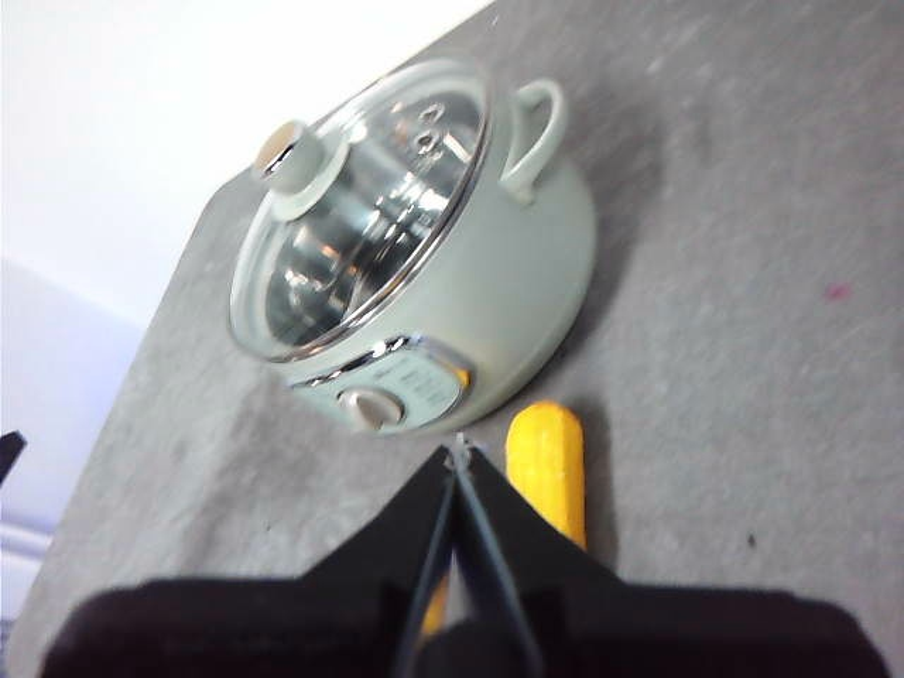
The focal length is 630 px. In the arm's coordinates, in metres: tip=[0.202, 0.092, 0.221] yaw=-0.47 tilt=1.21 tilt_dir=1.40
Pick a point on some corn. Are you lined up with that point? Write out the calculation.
Corn: at (547, 472)
Where the gripper would land, going straight down: below the image
Error right in the image ≈ -0.076 m
Error up in the image ≈ 0.104 m
Image right, in the arm's axes = (cos(yaw), sin(yaw)) = (cos(-0.47), sin(-0.47)) = (0.892, -0.453)
Image up, in the arm's axes = (-sin(yaw), cos(yaw)) = (0.453, 0.892)
Move = error right × image right + error up × image up = -0.076 × (0.892, -0.453) + 0.104 × (0.453, 0.892) = (-0.021, 0.127) m
Target = tip + move = (0.202, 0.092) + (-0.021, 0.127) = (0.181, 0.219) m
Length of the move = √((-0.021)² + 0.127²) = 0.129 m
Lined up (within 0.02 m)? 0.129 ≥ 0.02, so no
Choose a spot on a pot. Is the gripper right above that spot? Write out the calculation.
Pot: at (466, 283)
Where the gripper would land, going straight down: below the image
Error right in the image ≈ -0.073 m
Error up in the image ≈ 0.184 m
Image right, in the arm's axes = (cos(yaw), sin(yaw)) = (cos(-0.47), sin(-0.47)) = (0.892, -0.453)
Image up, in the arm's axes = (-sin(yaw), cos(yaw)) = (0.453, 0.892)
Move = error right × image right + error up × image up = -0.073 × (0.892, -0.453) + 0.184 × (0.453, 0.892) = (0.018, 0.197) m
Target = tip + move = (0.202, 0.092) + (0.018, 0.197) = (0.220, 0.289) m
Length of the move = √(0.018² + 0.197²) = 0.198 m
Lined up (within 0.02 m)? 0.198 ≥ 0.02, so no
